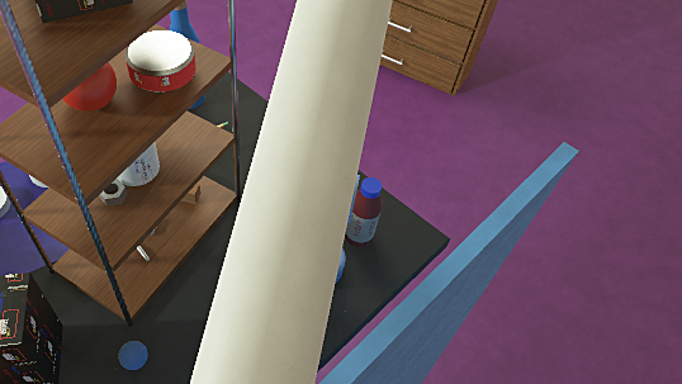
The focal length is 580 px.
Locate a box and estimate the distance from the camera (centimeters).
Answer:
[15,333], 63.5 centimeters

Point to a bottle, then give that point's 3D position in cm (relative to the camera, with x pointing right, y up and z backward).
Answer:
(365,213), at (3.4, -3.3, -88.5)

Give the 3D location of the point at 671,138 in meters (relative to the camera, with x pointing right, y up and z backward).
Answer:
(1.174, 0.190, -2.279)

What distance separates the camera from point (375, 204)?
2.890 feet

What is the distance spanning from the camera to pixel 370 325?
1672mm

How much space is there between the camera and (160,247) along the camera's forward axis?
2.938 ft

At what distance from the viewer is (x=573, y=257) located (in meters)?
1.902

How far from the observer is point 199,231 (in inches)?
36.35

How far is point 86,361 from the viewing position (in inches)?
30.85

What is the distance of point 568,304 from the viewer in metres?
1.797

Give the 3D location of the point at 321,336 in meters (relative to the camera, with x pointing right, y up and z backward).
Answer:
(-0.009, -0.061, -0.244)

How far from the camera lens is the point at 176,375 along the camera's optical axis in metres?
0.791

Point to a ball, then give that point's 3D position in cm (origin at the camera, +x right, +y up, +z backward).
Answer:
[133, 355], at (-28.3, -22.4, -76.1)

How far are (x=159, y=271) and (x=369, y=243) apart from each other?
1.119 feet
